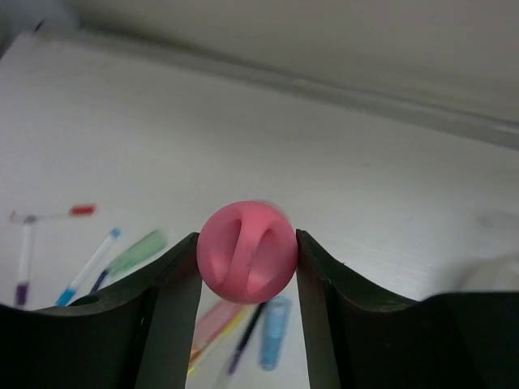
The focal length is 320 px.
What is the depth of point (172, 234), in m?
0.43
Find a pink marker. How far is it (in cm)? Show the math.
Position in the image: (247, 243)
Edge pixels: (247, 201), (247, 303)
Apparent span = 303 - 201 = 102 px
True span ≈ 4.1 cm
Distance from the camera = focal length × true span / apparent span = 320 × 4.1 / 102 = 12.9 cm
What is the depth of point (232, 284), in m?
0.12
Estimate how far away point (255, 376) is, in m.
0.37
